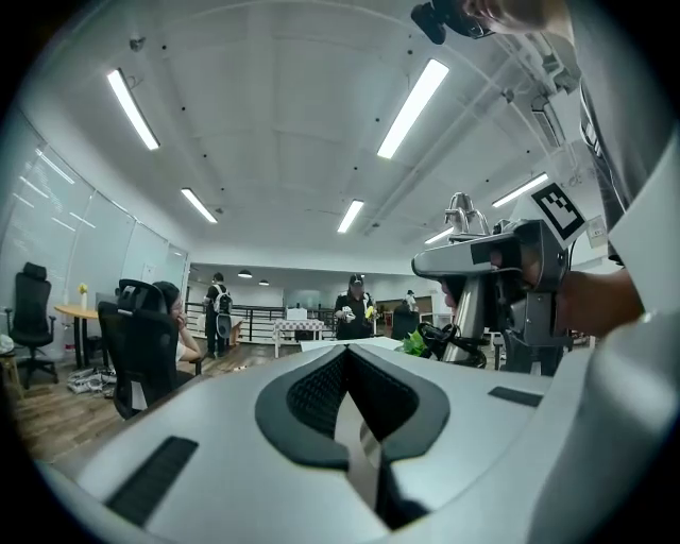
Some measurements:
| the spot at pixel column 242, row 239 z-depth | 13.2 ft. |
| the spot at pixel column 279, row 282 z-depth | 16.8 ft. |
| the spot at pixel column 250, row 253 z-depth | 13.3 ft. |
